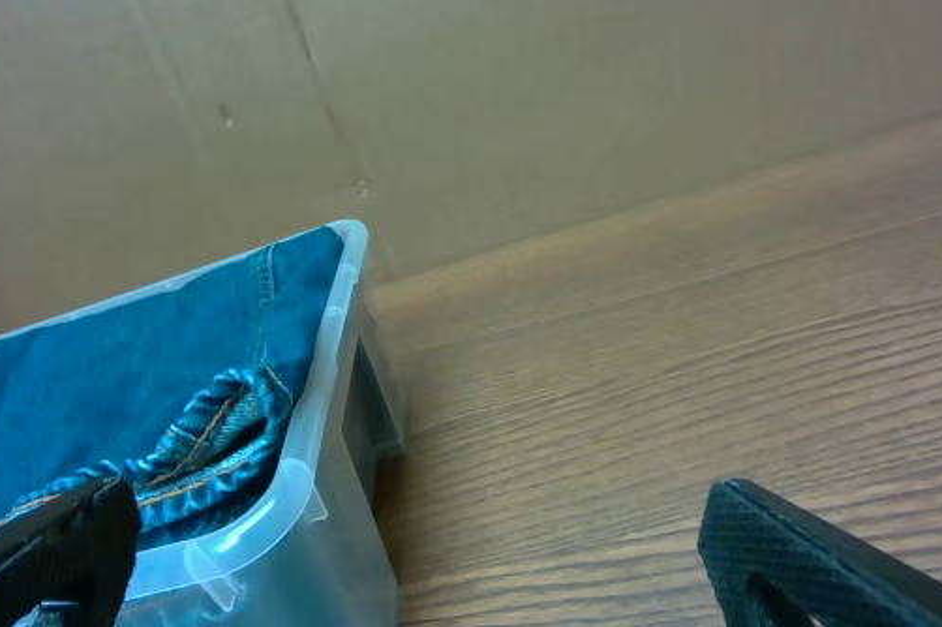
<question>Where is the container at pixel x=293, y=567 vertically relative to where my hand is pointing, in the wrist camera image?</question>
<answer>You need 0.098 meters down.</answer>
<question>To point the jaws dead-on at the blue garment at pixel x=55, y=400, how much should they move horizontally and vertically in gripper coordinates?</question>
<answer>Shift 0.211 meters left and 0.134 meters down.</answer>
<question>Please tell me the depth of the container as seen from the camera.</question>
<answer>It's 0.202 meters away.</answer>
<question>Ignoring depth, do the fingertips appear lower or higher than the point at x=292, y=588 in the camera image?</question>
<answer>The fingertips are higher in the camera image.</answer>
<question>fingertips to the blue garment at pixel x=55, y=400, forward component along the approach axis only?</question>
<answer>Estimated 0.217 meters.</answer>
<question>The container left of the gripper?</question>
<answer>Yes.</answer>
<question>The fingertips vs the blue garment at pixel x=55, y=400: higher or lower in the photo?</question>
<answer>The fingertips are lower in the photo.</answer>
